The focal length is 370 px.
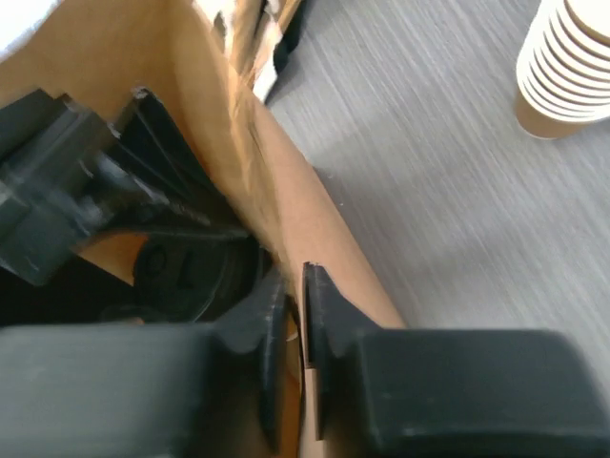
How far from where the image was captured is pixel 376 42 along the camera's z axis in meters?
0.423

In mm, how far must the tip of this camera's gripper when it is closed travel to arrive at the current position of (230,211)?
58

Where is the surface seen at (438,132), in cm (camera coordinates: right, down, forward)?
(14.0, -10.2, 39.3)

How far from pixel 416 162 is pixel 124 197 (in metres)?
0.347

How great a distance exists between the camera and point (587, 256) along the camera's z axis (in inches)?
13.43

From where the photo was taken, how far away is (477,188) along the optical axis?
0.377 m

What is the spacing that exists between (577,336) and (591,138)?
18.5cm

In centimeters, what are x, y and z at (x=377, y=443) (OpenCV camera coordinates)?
(0.6, 1.9, 3.3)

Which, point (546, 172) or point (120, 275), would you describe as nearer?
point (120, 275)

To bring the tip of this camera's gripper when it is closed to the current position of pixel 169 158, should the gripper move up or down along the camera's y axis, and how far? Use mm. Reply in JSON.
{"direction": "up", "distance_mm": 47}

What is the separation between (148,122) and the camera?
14.5cm

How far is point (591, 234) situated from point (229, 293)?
34.2 centimetres

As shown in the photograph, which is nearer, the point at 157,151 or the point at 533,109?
the point at 157,151

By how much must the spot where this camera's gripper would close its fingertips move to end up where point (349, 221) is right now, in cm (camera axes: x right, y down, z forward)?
(5.1, -2.6, 26.8)

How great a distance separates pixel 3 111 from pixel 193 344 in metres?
0.109

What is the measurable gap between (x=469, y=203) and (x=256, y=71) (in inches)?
11.02

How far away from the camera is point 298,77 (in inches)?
17.81

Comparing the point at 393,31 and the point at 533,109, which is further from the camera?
the point at 393,31

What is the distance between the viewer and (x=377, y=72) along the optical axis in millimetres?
421

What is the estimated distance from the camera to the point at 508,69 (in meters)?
0.376

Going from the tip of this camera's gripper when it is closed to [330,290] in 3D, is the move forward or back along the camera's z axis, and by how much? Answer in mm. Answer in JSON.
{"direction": "back", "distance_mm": 38}

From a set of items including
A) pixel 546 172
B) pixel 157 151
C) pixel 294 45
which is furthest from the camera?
pixel 294 45

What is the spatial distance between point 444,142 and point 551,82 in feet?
0.470

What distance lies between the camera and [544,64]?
0.240 meters

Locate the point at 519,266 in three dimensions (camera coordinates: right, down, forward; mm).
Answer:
(207, 37, 359)

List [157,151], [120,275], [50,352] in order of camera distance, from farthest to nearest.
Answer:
[120,275] > [157,151] > [50,352]

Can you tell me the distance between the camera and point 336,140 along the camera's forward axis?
43.0 centimetres
